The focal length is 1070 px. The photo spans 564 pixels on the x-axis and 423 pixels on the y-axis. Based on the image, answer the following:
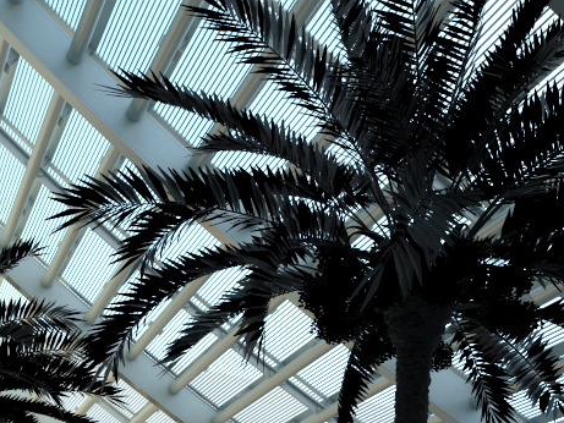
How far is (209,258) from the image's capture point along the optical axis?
807cm

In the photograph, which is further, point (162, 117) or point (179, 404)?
point (179, 404)

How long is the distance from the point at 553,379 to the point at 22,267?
11.8 meters

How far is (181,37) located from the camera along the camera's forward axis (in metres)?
12.3

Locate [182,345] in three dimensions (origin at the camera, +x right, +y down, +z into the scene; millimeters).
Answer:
(-848, 1120, 9135)

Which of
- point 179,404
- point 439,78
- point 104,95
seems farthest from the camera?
point 179,404

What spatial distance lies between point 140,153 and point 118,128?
0.39 m

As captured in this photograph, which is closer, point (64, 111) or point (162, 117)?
point (162, 117)

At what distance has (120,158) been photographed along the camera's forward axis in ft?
50.3

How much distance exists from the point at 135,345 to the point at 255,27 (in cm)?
1211

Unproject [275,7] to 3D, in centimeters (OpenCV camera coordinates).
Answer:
(-6, -198, 1161)

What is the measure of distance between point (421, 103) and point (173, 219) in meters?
2.30

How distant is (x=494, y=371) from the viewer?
9370mm

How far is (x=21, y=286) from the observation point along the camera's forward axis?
18781 millimetres

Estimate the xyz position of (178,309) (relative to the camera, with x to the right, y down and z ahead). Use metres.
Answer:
(-1.61, 1.49, 16.62)

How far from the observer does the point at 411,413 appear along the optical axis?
734 centimetres

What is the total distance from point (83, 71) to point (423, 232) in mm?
8692

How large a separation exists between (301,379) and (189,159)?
15.0 ft

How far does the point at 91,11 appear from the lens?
42.4ft

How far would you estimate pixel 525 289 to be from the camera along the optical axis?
7395 mm

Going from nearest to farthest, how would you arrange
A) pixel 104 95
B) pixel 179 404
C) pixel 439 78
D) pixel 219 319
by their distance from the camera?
pixel 439 78
pixel 219 319
pixel 104 95
pixel 179 404

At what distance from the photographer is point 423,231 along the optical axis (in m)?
5.95

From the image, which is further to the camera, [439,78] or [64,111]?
[64,111]
